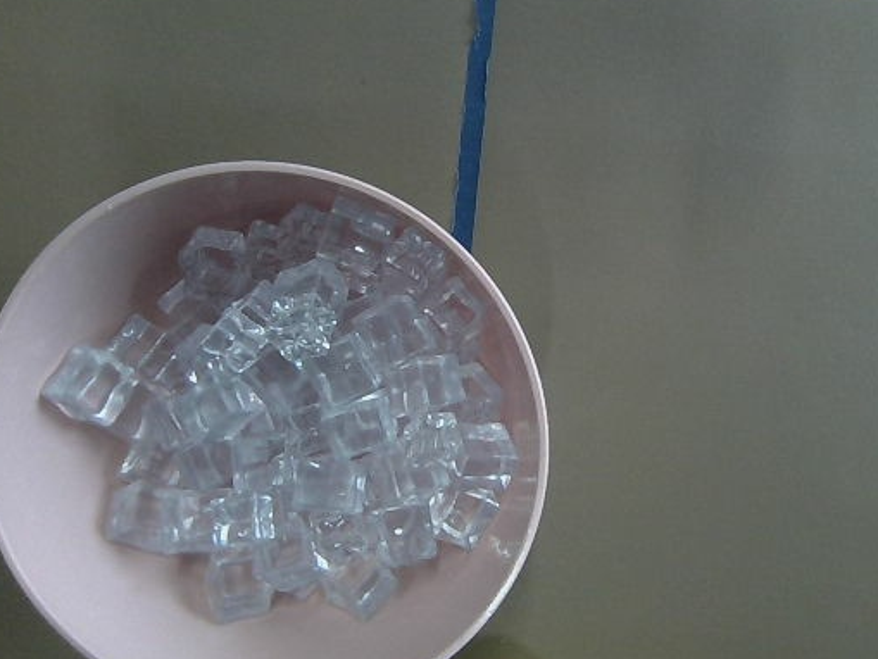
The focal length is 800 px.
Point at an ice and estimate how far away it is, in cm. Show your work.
Location: (238, 596)
Edge pixels: (231, 551), (245, 619)
Span in pixels = sqrt((245 - 231)^2 + (619 - 551)^2) = 69 px
Actual span ≈ 3.1 cm
Distance from the camera = focal length * actual span / span in pixels = 800 * 3.1 / 69 = 35.9 cm
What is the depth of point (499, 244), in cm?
37.1
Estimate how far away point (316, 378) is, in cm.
31.6
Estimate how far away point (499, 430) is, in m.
0.329
